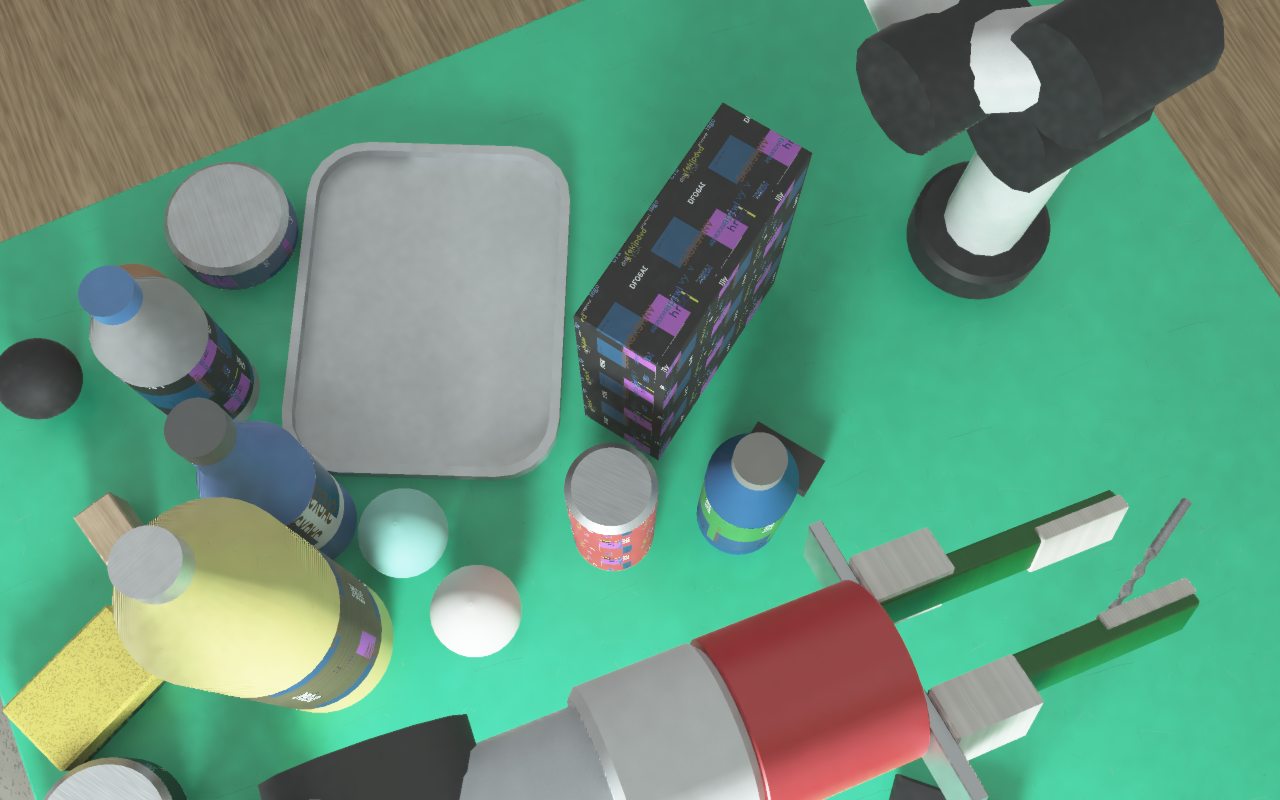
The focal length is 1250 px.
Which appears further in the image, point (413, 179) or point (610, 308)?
point (413, 179)

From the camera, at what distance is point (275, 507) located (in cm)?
67.7

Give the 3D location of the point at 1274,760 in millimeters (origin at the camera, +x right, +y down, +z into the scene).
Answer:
(399, 227, 784)

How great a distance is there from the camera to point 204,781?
2.540ft

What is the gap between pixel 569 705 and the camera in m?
0.428

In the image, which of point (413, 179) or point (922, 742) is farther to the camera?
point (413, 179)

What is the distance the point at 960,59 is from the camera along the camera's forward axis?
65.7 centimetres

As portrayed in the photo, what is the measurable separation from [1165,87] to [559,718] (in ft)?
1.451

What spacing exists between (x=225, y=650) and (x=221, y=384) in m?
0.272

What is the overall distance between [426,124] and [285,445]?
323 millimetres

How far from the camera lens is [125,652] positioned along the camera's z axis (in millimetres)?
770

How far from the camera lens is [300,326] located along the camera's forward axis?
2.787ft

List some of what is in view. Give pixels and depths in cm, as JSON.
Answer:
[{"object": "can", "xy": [231, 225], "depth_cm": 84.5}, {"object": "bottle", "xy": [246, 609], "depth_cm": 54.8}]

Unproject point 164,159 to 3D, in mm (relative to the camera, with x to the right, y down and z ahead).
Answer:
(-658, -333, 1724)

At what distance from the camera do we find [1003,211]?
30.72 inches

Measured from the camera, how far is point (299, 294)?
85.6cm

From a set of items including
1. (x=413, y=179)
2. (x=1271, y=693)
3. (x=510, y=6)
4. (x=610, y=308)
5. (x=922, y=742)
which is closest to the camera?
(x=922, y=742)

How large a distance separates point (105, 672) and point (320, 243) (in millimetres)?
316
